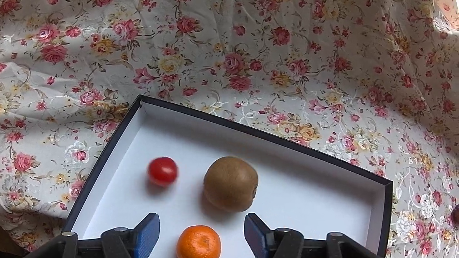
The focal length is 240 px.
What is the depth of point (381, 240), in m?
0.193
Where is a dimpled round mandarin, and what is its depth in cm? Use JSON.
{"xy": [198, 247], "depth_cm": 20.1}
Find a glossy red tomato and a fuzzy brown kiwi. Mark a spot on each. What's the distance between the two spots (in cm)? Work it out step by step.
Glossy red tomato: pixel (162, 171), depth ≈ 23.2 cm
Fuzzy brown kiwi: pixel (231, 183), depth ≈ 21.5 cm
Offset in the image plane ≈ 6.5 cm
Depth offset = 23.2 - 21.5 = 1.7 cm
Straight-line distance = sqrt(offset in the image plane^2 + depth offset^2) = sqrt(6.5^2 + 1.7^2) = 6.7 cm
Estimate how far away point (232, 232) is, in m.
0.235
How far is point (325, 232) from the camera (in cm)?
22.8
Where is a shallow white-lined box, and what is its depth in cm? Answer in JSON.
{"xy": [383, 210], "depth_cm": 20.6}
